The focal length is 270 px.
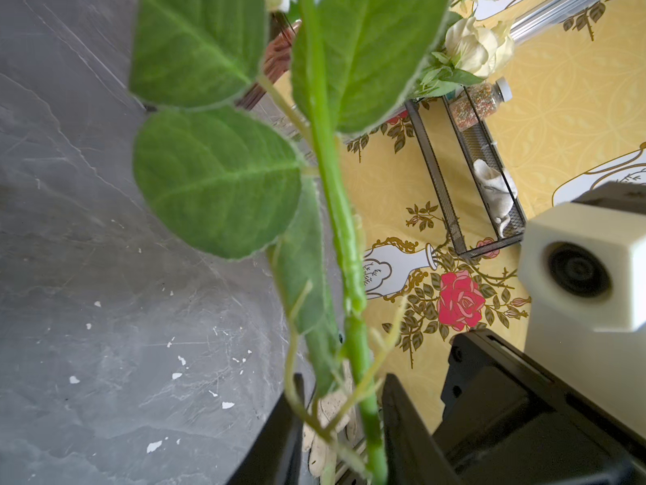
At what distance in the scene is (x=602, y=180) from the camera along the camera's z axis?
51.0 centimetres

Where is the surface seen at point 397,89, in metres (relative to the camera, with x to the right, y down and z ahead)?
(0.019, -0.036, 0.066)

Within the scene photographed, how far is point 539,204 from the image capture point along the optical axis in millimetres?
562

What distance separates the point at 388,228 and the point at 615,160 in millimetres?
485

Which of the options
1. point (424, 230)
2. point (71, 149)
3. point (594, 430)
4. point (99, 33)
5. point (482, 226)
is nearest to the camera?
point (594, 430)

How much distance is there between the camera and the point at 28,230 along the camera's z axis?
0.229 metres

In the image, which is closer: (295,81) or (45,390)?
(295,81)

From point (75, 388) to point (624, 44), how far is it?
1.009 metres

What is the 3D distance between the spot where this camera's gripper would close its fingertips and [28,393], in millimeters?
242

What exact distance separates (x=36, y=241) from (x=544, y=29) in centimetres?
97.0

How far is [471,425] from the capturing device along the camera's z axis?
0.102 m

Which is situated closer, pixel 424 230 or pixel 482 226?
pixel 482 226

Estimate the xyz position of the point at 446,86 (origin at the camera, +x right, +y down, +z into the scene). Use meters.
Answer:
(0.193, -0.227, 0.403)

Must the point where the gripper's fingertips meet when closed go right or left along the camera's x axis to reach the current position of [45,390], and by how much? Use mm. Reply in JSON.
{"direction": "left", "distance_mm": 206}

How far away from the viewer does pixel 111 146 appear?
0.301 meters

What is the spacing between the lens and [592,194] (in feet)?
0.310

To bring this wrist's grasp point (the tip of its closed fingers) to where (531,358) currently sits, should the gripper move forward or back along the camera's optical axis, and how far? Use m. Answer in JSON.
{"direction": "forward", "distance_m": 0.031}

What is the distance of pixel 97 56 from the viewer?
1.047 feet

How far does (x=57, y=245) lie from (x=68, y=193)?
4.8 cm

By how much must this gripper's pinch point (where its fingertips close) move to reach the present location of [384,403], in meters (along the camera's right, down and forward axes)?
(0.012, -0.004, -0.017)

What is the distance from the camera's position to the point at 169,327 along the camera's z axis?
0.966 feet

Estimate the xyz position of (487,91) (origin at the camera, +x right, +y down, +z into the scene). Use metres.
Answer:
(0.341, -0.293, 0.531)

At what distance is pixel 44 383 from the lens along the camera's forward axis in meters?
0.212

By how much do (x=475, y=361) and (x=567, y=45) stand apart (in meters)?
0.808

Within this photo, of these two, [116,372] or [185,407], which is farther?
[185,407]

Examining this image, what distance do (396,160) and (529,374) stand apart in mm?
712

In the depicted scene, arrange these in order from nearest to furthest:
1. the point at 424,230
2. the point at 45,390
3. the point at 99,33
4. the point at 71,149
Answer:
1. the point at 45,390
2. the point at 71,149
3. the point at 99,33
4. the point at 424,230
